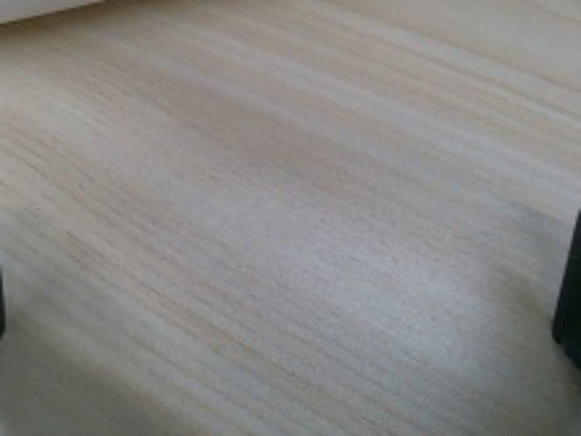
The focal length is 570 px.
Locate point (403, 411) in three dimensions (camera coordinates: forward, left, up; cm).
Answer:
(12.0, -2.2, -3.8)

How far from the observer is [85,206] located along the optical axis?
131 mm

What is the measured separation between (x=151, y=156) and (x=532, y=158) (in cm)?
9.2

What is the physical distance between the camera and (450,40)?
15.7cm

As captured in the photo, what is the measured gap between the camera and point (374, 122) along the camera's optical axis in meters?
0.145

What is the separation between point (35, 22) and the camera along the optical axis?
5.90 inches

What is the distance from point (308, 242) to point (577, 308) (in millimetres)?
55

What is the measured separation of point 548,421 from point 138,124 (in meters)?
0.105

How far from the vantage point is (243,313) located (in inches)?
4.89

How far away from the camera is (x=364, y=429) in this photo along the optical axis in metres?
0.118

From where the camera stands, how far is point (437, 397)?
0.121 metres

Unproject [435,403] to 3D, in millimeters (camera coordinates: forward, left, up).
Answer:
(121, -28, -37)

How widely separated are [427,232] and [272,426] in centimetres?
5.5

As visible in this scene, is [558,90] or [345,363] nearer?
[345,363]

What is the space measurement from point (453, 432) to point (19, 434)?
8.1 cm

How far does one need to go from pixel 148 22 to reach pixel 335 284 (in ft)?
0.290

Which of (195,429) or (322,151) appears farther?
(322,151)

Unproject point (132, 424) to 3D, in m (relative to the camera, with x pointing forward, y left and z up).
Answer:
(0.112, 0.031, -0.041)

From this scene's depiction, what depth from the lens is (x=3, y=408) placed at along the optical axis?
9.2 cm

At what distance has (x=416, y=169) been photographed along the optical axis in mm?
141
